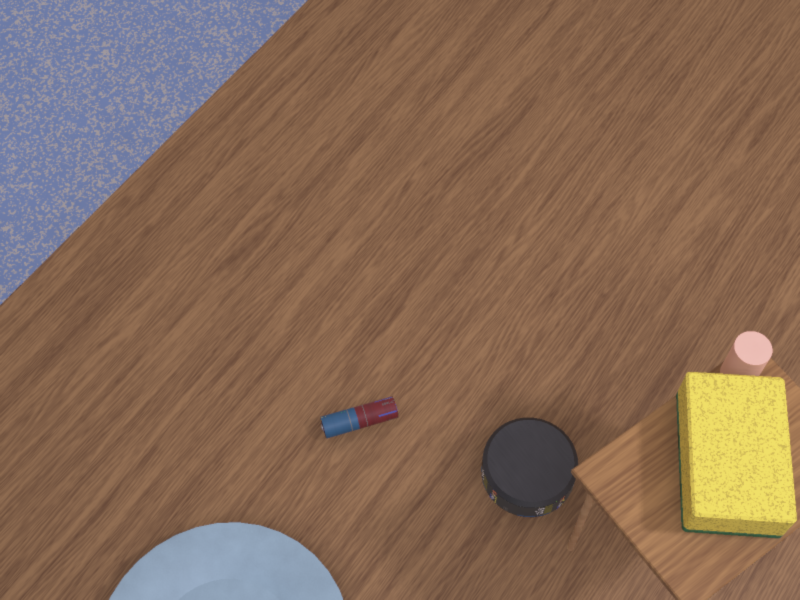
Operator: From the sponge near (734,455), how far is the battery near (359,417) in centimetres? Answer in JSON.
Robot: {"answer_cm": 37.2}
Operator: Find the depth of the cylinder near (747,355). Answer in centimetres. Answer in JSON.
Robot: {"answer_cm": 83.6}
Operator: What is the depth value of the can near (529,467) in centimetres? Answer in JSON.
Robot: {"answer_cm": 102.1}
Operator: i need the depth for the battery near (359,417)
Answer in centimetres. Answer in JSON.
Robot: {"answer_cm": 106.1}
Operator: So how far away from us is the sponge near (734,455) in this picture in centimetres? Answer in JSON.
Robot: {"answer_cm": 80.7}
Operator: Range to point (661,386) in centimetres? Answer in JSON.
Robot: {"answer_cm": 109.4}
